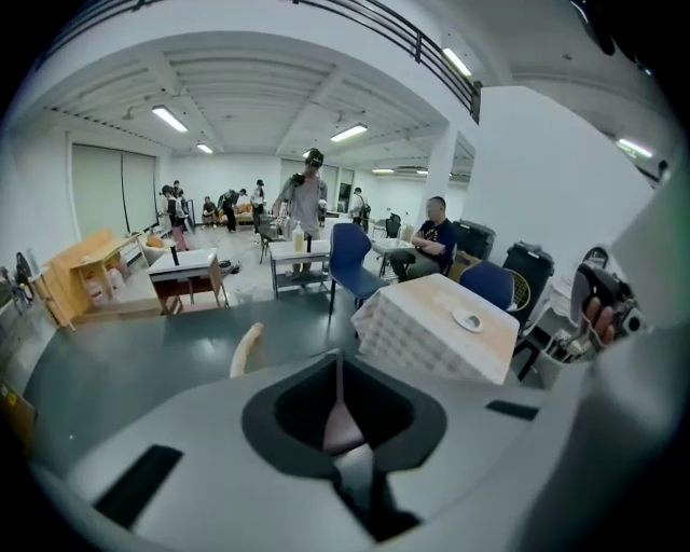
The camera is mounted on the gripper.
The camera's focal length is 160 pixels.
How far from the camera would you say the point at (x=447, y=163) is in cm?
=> 173cm.
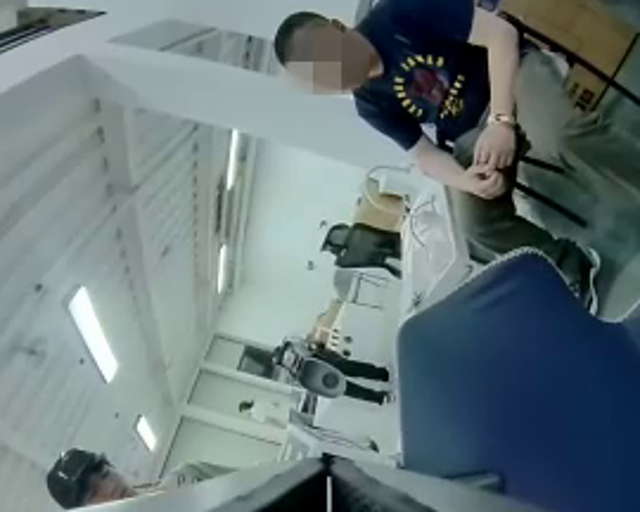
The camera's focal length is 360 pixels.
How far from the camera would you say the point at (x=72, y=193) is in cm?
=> 218cm.
